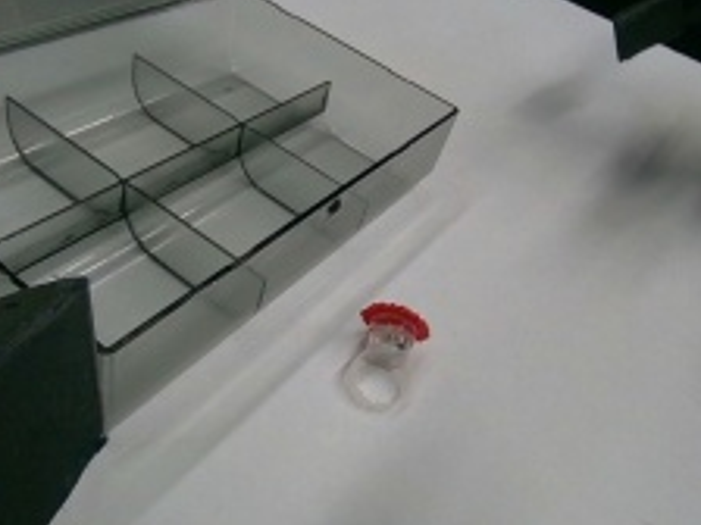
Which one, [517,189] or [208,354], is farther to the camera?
[517,189]

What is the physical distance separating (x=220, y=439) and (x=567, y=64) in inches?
14.44

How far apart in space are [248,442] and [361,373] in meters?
0.046

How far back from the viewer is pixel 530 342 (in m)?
0.257

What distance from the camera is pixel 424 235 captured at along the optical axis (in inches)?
11.26

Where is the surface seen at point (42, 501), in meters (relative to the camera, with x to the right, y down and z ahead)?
(-0.033, 0.026, 0.074)

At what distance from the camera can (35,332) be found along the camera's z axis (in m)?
0.072

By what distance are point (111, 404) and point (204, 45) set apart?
7.75 inches

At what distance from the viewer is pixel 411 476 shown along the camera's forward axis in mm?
204

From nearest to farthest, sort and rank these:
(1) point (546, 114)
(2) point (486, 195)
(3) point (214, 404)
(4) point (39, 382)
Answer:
1. (4) point (39, 382)
2. (3) point (214, 404)
3. (2) point (486, 195)
4. (1) point (546, 114)

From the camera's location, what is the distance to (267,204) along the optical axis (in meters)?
0.273

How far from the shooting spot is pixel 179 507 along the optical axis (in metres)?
0.181

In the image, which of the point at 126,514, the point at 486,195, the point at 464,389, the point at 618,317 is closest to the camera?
the point at 126,514

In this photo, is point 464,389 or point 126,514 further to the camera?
point 464,389

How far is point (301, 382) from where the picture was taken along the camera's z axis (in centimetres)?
21.8

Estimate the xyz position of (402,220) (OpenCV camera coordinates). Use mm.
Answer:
(22, -18, 290)

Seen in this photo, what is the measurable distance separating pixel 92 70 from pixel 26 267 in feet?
0.321

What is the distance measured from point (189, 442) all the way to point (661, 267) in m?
0.231

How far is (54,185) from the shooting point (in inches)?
9.85

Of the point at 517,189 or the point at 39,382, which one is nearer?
the point at 39,382

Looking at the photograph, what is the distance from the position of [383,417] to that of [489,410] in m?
0.039

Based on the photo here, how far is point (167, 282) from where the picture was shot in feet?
0.761

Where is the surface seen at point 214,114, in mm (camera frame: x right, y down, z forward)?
(-54, -59, 271)
